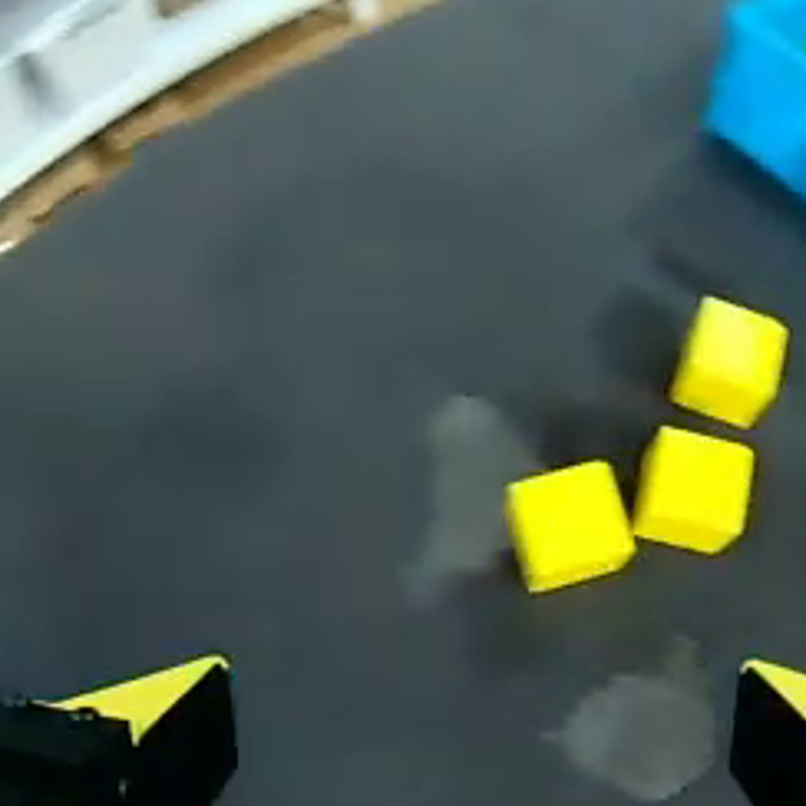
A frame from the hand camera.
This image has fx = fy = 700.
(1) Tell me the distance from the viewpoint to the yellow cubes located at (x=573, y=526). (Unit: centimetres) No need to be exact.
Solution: Around 21 centimetres
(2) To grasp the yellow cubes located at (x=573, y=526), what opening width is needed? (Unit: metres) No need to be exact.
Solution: Around 0.03 metres
